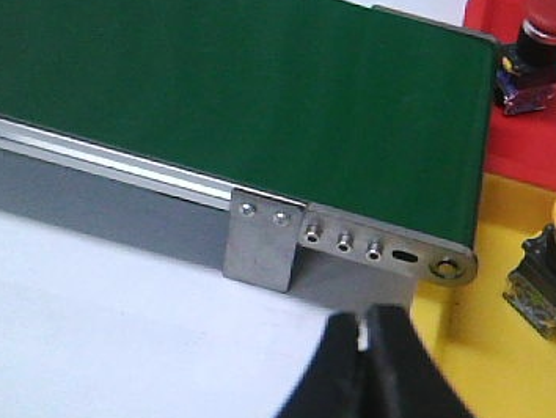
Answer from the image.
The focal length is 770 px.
Q1. Give the depth of the spot at (x=11, y=390) relative to the camera.
1. 50.0 centimeters 2. 35.3 centimeters
A1. 2. 35.3 centimeters

Q2. Give the depth of the spot at (x=395, y=403) relative to the camera.
1. 5.5 centimeters 2. 8.6 centimeters
A2. 2. 8.6 centimeters

Q3. Give the depth of the spot at (x=52, y=76) relative to the camera.
1. 20.9 centimeters 2. 37.3 centimeters
A3. 2. 37.3 centimeters

Q4. Give the depth of the spot at (x=288, y=406) relative to the camera.
1. 2.7 centimeters 2. 4.9 centimeters 3. 1.5 centimeters 4. 8.8 centimeters
A4. 4. 8.8 centimeters

Q5. Give the depth of the spot at (x=357, y=84) relative to the camera.
1. 177.0 centimeters 2. 39.3 centimeters 3. 83.4 centimeters 4. 375.5 centimeters
A5. 2. 39.3 centimeters

Q6. Give the depth of the spot at (x=459, y=91) relative to the camera.
1. 39.7 centimeters 2. 24.0 centimeters
A6. 1. 39.7 centimeters

Q7. Estimate how far the spot at (x=459, y=91) lies from the spot at (x=288, y=406) in the physical scene.
1. 344.1 centimeters 2. 72.7 centimeters 3. 33.4 centimeters 4. 158.2 centimeters
A7. 3. 33.4 centimeters

Q8. Range to the spot at (x=230, y=355)?
1. 18.6 centimeters 2. 37.2 centimeters
A8. 2. 37.2 centimeters

